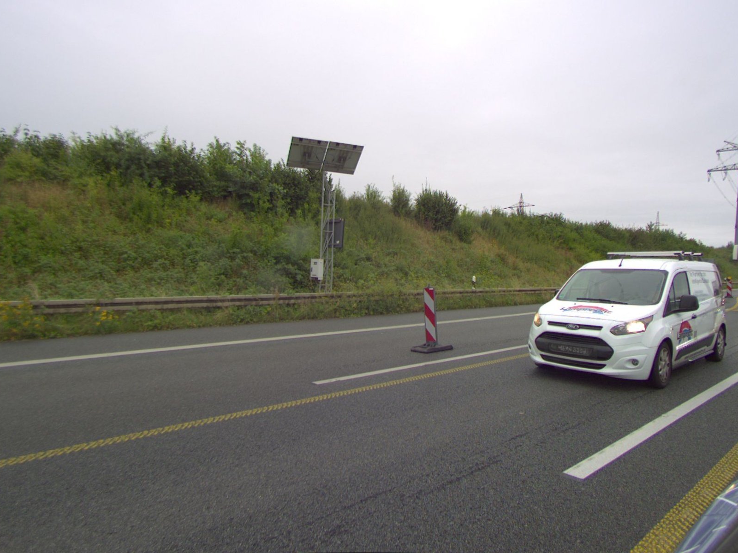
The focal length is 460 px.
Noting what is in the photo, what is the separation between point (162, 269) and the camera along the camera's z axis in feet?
51.3

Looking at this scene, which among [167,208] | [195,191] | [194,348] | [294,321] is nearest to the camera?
[194,348]

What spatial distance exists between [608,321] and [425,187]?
96.5 ft

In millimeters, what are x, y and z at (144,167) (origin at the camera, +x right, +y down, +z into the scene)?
(-9771, -4592, 19755)

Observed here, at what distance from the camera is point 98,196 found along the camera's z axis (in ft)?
58.3

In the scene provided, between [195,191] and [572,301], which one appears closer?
[572,301]

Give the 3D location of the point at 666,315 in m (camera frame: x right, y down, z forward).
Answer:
(4.02, 0.51, 6.24)

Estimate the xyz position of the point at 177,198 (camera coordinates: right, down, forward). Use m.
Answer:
(-8.48, -3.34, 20.14)

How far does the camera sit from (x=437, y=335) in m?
10.7

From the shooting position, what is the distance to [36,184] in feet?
56.9

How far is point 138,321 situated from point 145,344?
2591 mm

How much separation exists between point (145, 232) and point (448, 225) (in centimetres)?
2263

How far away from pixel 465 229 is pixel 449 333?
79.0 ft

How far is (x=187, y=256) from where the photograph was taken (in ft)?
55.1

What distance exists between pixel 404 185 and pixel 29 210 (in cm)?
2321

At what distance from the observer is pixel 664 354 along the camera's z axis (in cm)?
605

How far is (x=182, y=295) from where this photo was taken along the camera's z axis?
41.5 feet

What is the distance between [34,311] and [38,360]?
3.49 metres

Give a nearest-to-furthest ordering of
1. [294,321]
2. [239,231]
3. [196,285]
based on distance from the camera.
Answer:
1. [294,321]
2. [196,285]
3. [239,231]

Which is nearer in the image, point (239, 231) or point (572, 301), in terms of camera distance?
point (572, 301)

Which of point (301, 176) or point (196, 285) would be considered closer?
point (196, 285)

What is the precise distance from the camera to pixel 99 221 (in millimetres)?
16602

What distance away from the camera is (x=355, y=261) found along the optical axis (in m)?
22.4
